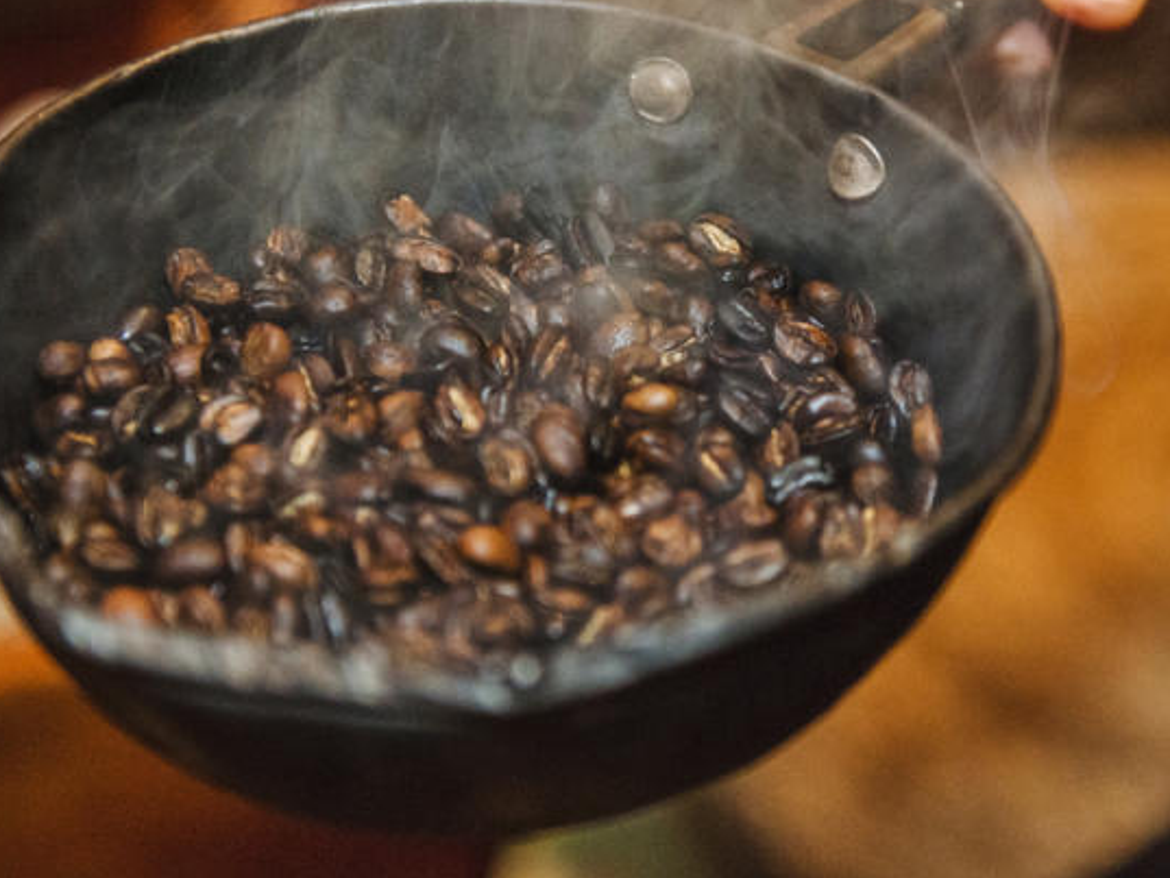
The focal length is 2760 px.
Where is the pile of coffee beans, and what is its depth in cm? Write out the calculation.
Location: (473, 430)
Edges: (3, 469), (931, 404)
Span in pixels = sqrt((931 - 3)^2 + (469 - 404)^2) = 930 px
Physical span ≈ 14.6 cm
Distance = focal length * physical span / span in pixels = 2760 * 14.6 / 930 = 43.3 cm
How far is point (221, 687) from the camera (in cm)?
35.9
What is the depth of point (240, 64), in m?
0.439
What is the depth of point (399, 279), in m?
0.449
